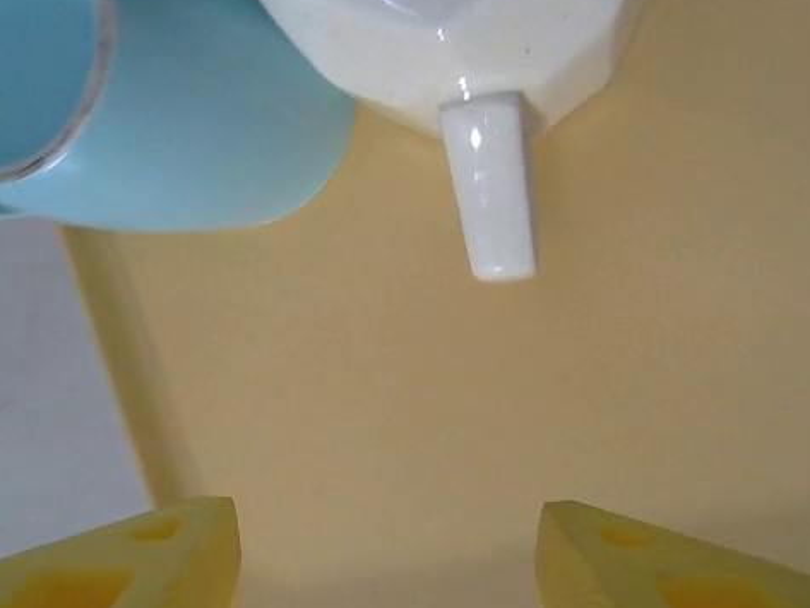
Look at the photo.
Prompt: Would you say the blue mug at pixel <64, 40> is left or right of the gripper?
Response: Should be left.

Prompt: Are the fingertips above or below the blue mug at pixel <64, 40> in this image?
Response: In the image, the fingertips are below the blue mug at pixel <64, 40>.

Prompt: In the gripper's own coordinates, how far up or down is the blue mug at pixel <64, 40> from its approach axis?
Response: The TCP, moving up or down in gripper coordinates to center on the blue mug at pixel <64, 40>, needs to go 6 centimetres up.

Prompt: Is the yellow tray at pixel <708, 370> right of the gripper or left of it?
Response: Right, I think.

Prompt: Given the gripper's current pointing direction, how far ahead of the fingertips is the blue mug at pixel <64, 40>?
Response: 5 centimetres from the fingertips.

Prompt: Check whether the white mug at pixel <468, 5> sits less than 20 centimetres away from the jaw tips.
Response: Yes

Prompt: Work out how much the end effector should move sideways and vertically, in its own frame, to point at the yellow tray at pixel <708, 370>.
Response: Shift 9 centimetres to the right and 4 centimetres down.

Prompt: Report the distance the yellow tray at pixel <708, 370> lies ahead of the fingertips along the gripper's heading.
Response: Approximately 9 centimetres.

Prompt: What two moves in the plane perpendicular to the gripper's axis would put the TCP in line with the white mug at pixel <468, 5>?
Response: To center the white mug at pixel <468, 5> on the tool axis, the gripper moves 1 centimetre to the right and 7 centimetres up.

